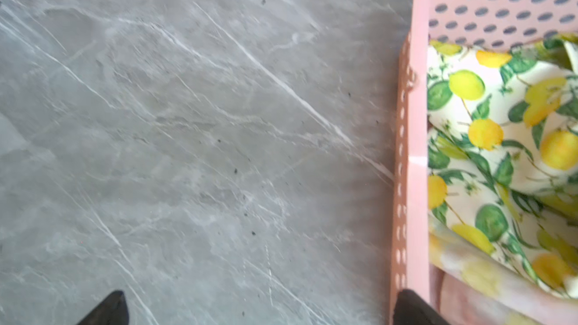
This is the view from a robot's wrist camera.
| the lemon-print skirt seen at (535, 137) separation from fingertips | 22.9 centimetres |
